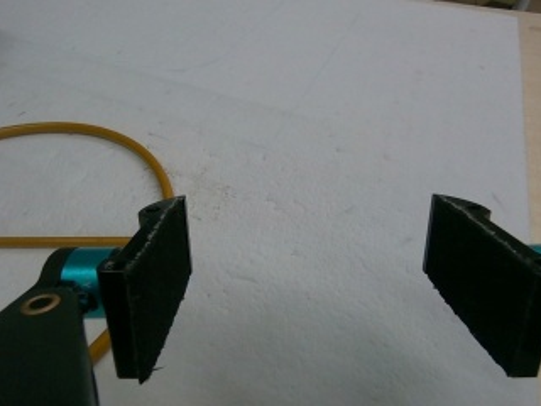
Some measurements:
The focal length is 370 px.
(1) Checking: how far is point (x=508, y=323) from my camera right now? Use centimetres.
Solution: Estimated at 7.2 cm.
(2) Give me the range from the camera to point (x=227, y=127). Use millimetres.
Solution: 206 mm from the camera.
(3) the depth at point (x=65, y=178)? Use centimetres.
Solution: Somewhere near 17.8 cm.
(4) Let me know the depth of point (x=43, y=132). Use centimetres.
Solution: 20.4 cm from the camera.
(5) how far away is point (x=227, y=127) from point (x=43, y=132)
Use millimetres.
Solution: roughly 103 mm
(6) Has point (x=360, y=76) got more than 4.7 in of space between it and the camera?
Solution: Yes
